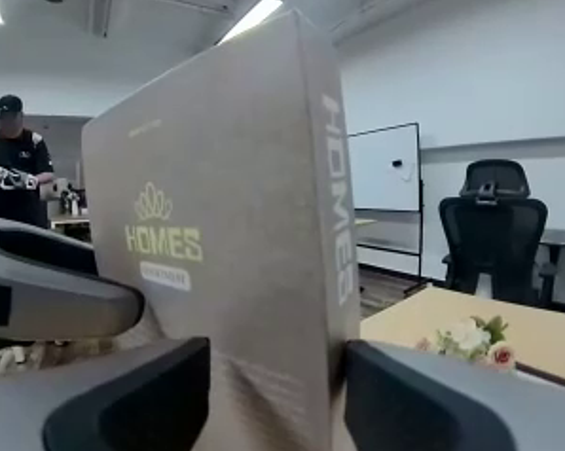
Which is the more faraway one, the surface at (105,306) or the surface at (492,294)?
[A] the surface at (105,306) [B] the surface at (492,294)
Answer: B
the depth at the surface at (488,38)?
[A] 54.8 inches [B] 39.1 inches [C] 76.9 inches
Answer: C
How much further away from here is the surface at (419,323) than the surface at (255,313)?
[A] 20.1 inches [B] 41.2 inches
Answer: A
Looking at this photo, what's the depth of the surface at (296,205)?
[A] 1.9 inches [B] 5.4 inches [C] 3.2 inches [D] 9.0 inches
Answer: C
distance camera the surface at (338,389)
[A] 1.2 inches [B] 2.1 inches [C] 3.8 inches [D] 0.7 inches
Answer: C
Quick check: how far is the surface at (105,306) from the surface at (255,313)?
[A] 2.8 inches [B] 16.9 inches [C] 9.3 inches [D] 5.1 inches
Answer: A
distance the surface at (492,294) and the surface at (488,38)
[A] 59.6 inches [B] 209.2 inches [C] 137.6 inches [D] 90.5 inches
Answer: D
